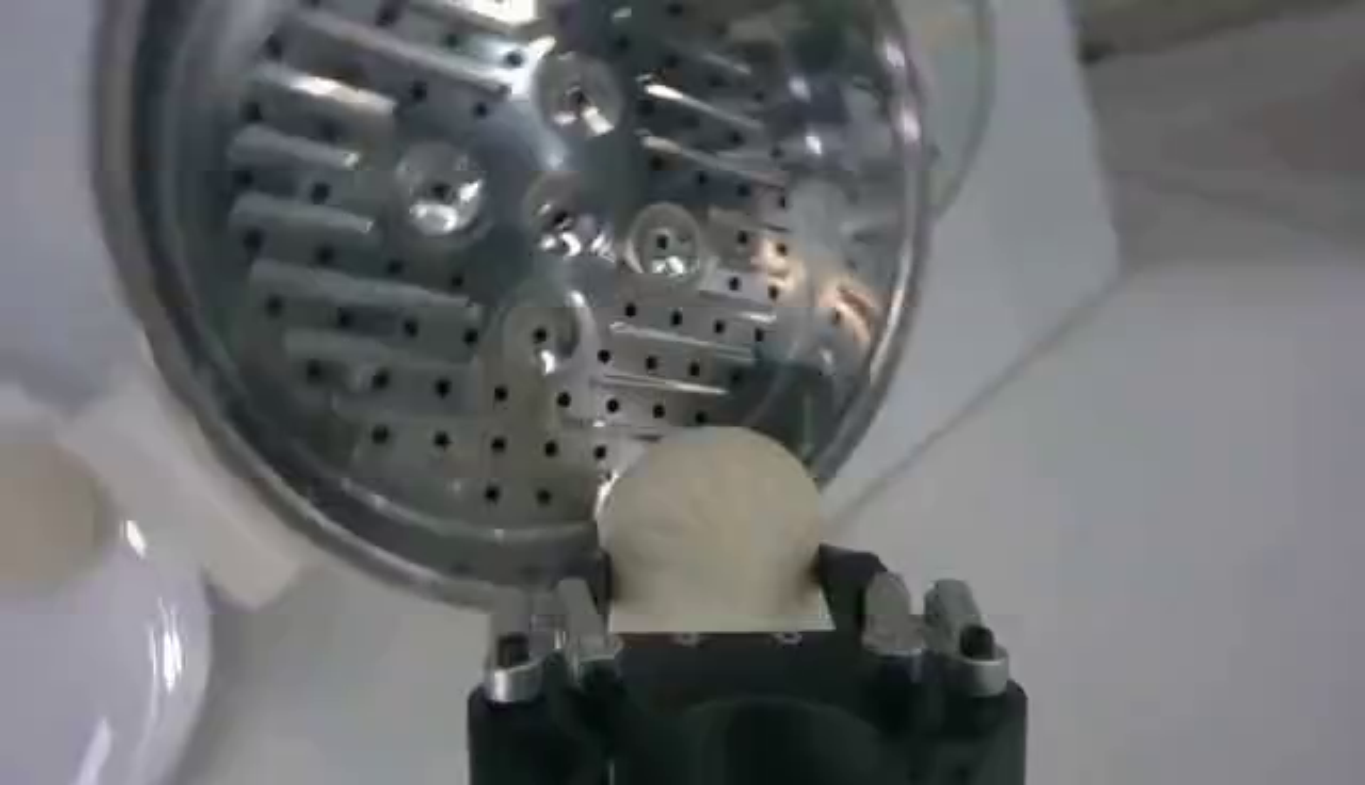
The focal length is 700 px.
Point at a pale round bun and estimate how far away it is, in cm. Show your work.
Pixel: (709, 521)
Endpoints: (600, 530), (822, 530)
Size in pixels = 822 - 600 = 222 px
Physical size: about 6.6 cm
Distance from the camera = focal length * physical size / size in pixels = 700 * 6.6 / 222 = 20.8 cm
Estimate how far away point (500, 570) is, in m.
0.275
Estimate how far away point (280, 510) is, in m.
0.211
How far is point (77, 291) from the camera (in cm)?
34.7
